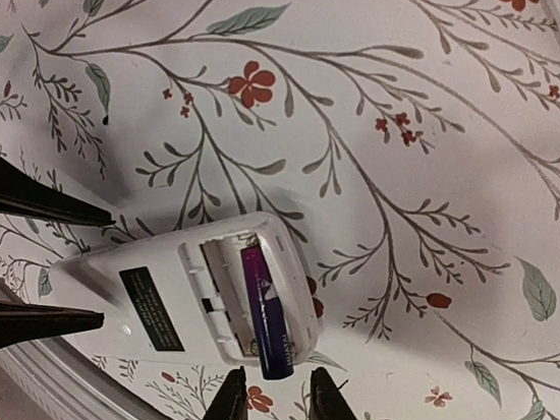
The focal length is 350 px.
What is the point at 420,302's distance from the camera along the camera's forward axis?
105mm

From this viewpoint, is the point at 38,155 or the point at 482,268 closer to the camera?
the point at 482,268

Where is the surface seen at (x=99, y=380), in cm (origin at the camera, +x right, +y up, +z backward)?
(-12.5, -11.9, -19.9)

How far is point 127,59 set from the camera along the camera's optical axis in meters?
0.119

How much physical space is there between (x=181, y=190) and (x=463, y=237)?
98 millimetres

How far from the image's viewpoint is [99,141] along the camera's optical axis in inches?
5.31

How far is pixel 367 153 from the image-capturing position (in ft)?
0.326

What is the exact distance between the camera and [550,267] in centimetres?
8.7

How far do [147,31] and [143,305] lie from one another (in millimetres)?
106

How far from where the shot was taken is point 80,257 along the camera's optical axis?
13.5 centimetres

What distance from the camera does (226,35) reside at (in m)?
0.104

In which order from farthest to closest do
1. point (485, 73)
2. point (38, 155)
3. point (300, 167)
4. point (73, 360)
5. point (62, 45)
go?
point (73, 360), point (38, 155), point (62, 45), point (300, 167), point (485, 73)

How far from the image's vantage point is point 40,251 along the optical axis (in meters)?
0.176

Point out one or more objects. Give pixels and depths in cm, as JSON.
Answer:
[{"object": "battery", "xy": [269, 313], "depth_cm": 10.4}]

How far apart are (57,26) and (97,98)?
5.1cm

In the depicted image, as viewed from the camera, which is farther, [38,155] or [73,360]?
[73,360]

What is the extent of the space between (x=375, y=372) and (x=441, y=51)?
0.366 feet

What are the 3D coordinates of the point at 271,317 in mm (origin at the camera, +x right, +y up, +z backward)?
(-3, -33, -104)
